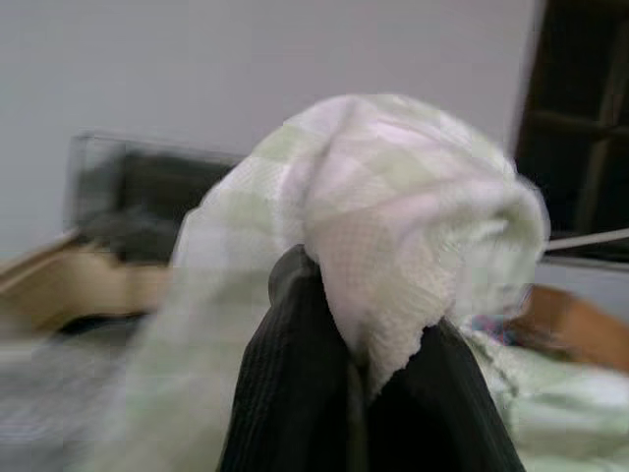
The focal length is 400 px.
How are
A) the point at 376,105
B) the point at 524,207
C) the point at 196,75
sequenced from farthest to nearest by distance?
the point at 196,75 > the point at 376,105 > the point at 524,207

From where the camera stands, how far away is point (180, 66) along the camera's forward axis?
848 mm

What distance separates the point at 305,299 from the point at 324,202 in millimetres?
22

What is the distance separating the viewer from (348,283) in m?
0.060

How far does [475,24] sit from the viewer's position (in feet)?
2.985

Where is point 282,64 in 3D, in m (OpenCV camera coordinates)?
(-0.069, -0.361, 0.863)

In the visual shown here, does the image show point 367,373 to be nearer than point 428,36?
Yes

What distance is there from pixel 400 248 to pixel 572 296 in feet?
3.108

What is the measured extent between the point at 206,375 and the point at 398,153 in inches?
2.84

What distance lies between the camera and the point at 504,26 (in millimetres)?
927

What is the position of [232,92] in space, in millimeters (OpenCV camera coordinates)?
(-177, -299, 862)

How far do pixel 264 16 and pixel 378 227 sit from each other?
0.914 meters

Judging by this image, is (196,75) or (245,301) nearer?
(245,301)

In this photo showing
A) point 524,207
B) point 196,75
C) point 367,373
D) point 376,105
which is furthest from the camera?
point 196,75

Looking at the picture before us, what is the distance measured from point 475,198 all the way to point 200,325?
77 mm

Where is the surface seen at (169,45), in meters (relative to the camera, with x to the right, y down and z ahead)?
(-0.307, -0.393, 0.843)

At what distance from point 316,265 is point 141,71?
928 millimetres

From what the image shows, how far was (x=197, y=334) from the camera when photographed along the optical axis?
0.353 ft

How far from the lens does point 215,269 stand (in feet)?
0.363

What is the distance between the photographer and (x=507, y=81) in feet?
3.151

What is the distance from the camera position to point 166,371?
0.108m

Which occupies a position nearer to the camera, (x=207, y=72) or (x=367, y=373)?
(x=367, y=373)

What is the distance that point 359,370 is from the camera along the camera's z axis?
59 mm
